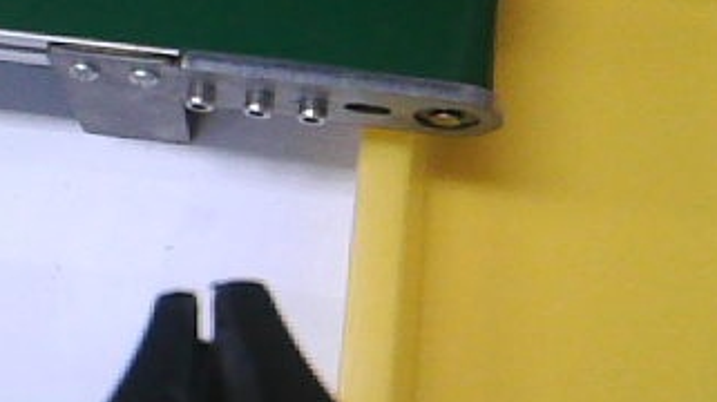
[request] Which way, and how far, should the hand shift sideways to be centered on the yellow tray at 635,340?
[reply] Should be 116 millimetres right.
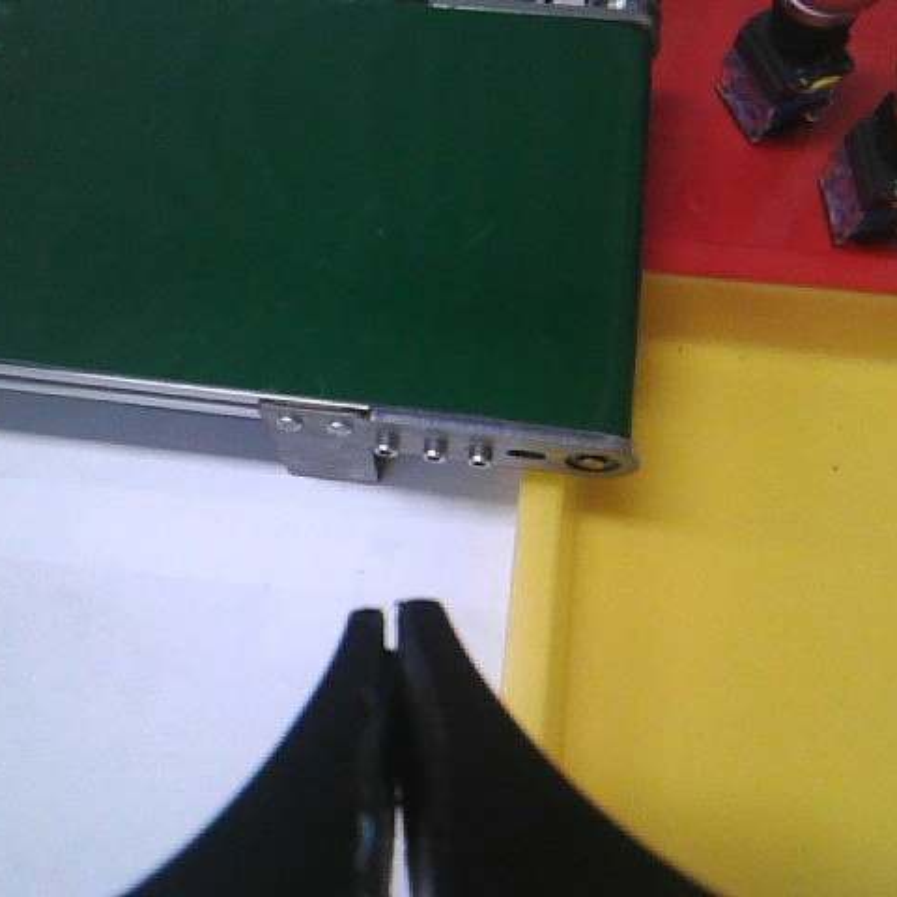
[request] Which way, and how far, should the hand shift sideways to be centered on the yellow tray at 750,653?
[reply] Should be 116 millimetres right.
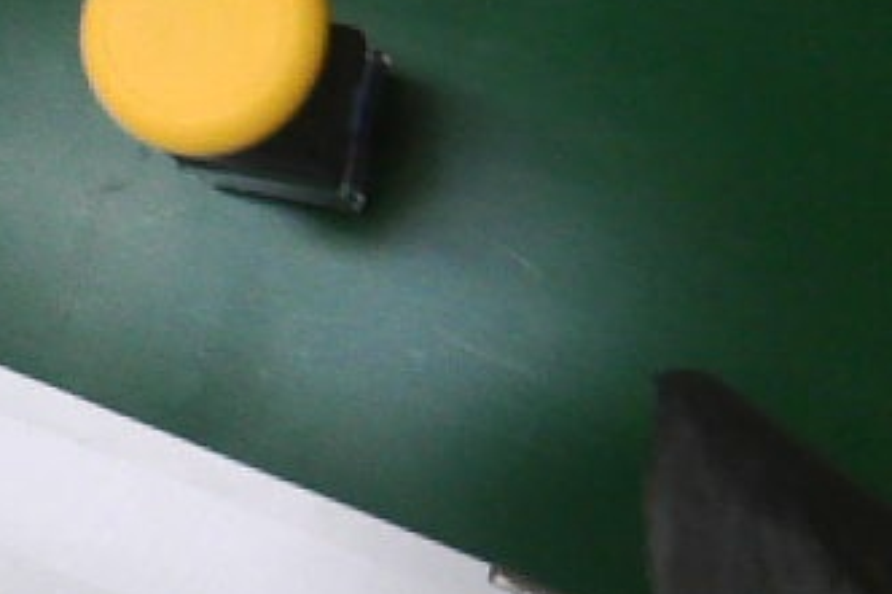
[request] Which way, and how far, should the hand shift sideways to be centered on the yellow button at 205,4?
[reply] Should be 14 millimetres left.
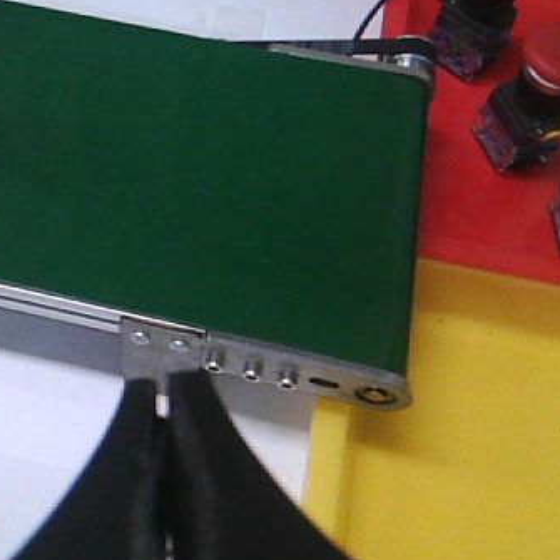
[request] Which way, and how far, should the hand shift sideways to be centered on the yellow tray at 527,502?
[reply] Should be 149 millimetres right.
